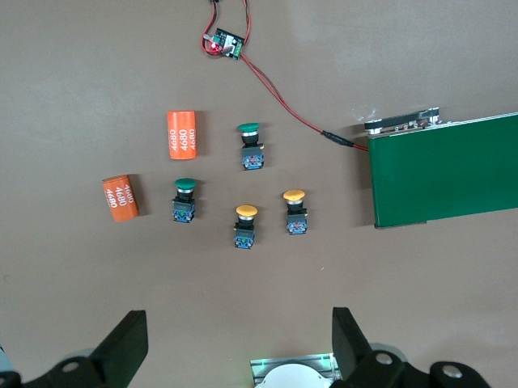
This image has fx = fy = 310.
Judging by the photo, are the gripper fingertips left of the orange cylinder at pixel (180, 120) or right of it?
Right
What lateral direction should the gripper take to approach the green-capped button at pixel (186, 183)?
Left
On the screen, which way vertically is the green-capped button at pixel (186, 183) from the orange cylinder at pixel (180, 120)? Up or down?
Down
